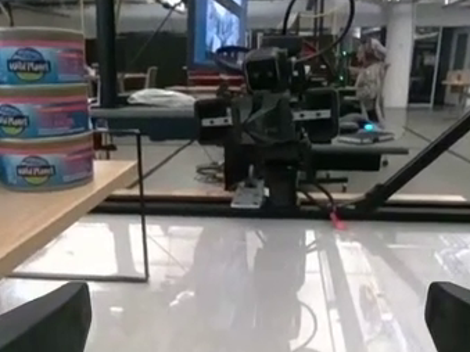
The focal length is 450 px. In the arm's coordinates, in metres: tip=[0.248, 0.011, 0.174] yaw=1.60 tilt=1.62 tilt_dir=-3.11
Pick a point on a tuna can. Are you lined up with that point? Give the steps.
Tuna can: pixel (27, 56)
Where the gripper would land, going straight down: below the picture
Offset right in the picture ≈ -0.155 m
Offset up in the picture ≈ 0.253 m
Picture right, in the arm's axes = (cos(yaw), sin(yaw)) = (cos(1.60), sin(1.60)) = (-0.029, 1.000)
Picture up, in the arm's axes = (-sin(yaw), cos(yaw)) = (-1.000, -0.029)
Move = offset right * picture right + offset up * picture up = -0.155 * (-0.029, 1.000) + 0.253 * (-1.000, -0.029) = (-0.249, -0.162) m
Goal = tip + move = (0.248, 0.011) + (-0.249, -0.162) = (-0.001, -0.151) m
Distance to move = sqrt((-0.249)^2 + (-0.162)^2) = 0.297 m
Lined up (within 0.02 m)? 0.297 >= 0.02, so no
